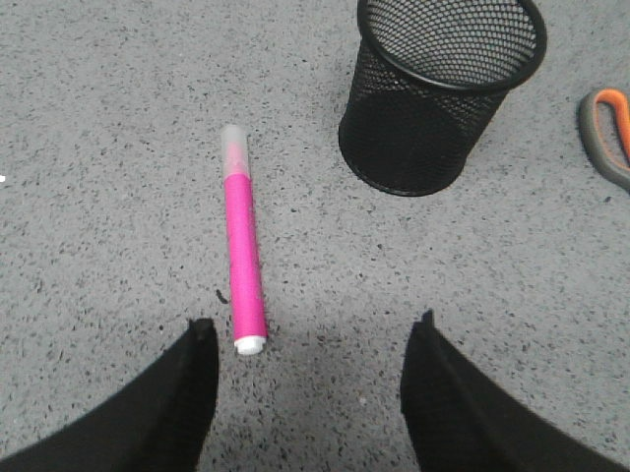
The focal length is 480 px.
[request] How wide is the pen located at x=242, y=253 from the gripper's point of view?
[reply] 0.014 metres.
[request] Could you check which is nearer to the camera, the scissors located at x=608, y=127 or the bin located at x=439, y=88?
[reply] The bin.
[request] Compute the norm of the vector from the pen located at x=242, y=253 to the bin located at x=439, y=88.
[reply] 0.123 metres.
